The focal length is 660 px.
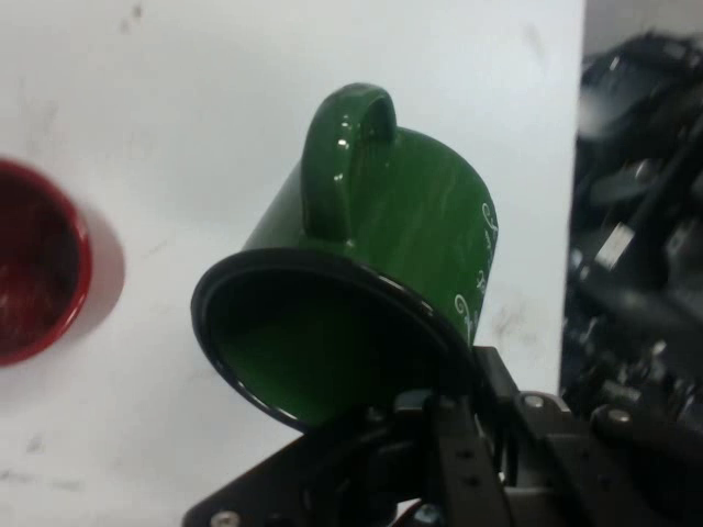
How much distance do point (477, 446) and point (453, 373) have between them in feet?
0.150

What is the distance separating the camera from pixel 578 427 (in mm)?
128

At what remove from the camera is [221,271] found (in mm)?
160

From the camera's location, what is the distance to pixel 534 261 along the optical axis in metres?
0.414

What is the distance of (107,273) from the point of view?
39.3 cm

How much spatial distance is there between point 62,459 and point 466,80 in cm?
33.4

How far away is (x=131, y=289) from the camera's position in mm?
392

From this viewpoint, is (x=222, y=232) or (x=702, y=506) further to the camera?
(x=222, y=232)

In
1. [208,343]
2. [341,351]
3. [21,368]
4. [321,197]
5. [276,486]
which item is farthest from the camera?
[21,368]

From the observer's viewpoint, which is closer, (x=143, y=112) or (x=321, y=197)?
(x=321, y=197)

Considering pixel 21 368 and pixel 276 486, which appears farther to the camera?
pixel 21 368

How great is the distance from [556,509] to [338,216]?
0.072 metres

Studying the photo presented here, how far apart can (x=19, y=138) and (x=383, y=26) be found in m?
0.232

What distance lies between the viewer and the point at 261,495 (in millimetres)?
109

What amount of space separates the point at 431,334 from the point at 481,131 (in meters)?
0.297

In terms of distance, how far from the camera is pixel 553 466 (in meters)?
0.112

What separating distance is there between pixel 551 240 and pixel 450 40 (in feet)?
0.472

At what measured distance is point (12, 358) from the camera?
0.298m

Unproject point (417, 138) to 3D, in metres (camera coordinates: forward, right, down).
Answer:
(0.196, 0.019, -0.037)

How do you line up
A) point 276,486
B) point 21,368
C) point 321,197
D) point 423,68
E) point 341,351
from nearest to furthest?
1. point 276,486
2. point 321,197
3. point 341,351
4. point 21,368
5. point 423,68

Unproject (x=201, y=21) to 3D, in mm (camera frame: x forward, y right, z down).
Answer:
(413, -93, -149)

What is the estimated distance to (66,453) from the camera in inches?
15.06

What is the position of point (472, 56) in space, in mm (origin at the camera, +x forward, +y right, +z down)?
(429, 77, -133)
